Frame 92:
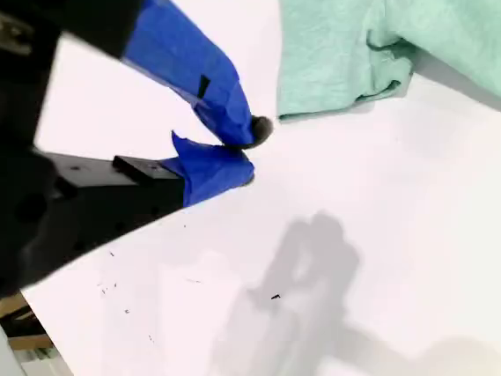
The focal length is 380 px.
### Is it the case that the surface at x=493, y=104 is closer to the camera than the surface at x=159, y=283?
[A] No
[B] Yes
[B] Yes

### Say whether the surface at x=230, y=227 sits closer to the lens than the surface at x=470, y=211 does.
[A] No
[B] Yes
[A] No

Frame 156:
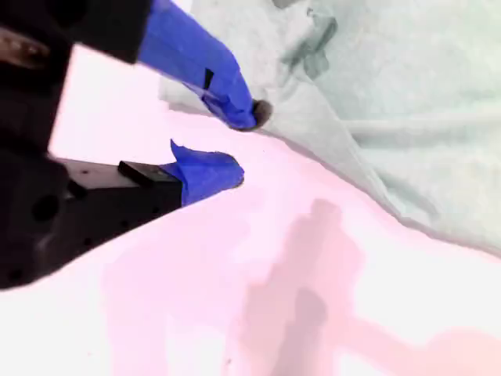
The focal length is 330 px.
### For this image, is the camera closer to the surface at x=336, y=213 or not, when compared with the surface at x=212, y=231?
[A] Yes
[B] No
[A] Yes

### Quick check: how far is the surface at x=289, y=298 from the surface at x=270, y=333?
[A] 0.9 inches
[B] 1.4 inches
[A] 0.9 inches

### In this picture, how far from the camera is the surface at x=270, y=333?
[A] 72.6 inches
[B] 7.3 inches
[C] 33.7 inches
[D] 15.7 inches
[B] 7.3 inches

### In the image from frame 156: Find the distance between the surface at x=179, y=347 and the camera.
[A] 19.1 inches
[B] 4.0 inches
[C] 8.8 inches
[C] 8.8 inches

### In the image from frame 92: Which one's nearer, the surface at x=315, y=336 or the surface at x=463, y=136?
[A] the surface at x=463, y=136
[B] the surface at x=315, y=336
[A] the surface at x=463, y=136

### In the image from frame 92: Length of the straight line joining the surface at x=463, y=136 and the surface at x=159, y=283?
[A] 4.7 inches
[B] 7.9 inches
[B] 7.9 inches

